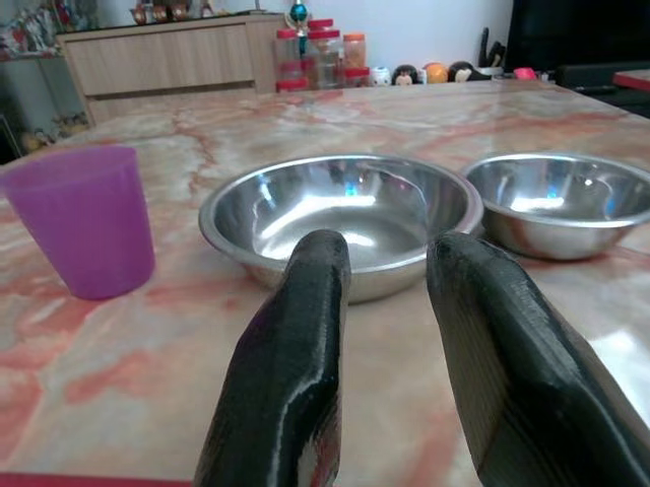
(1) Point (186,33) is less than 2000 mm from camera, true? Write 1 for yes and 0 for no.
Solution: 1
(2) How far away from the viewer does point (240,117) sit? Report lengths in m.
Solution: Somewhere near 0.737 m.
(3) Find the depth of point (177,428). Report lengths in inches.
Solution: About 6.9 in.
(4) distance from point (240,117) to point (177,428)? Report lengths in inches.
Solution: ~25.2 in
